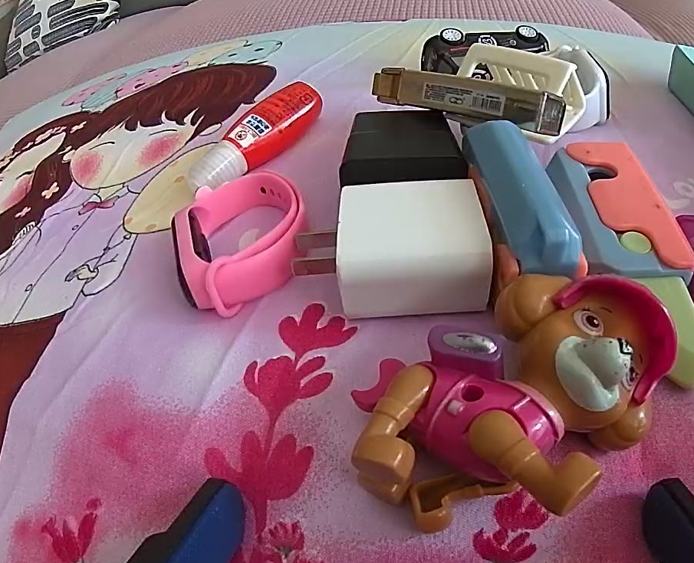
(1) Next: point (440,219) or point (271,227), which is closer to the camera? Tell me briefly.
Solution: point (440,219)
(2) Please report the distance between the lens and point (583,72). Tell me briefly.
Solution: About 198 mm.
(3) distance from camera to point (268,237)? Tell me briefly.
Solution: Approximately 150 mm.
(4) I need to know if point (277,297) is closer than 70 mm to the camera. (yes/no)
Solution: No.
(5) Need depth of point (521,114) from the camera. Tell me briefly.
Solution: Depth: 150 mm.
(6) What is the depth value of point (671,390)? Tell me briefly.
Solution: 104 mm from the camera.
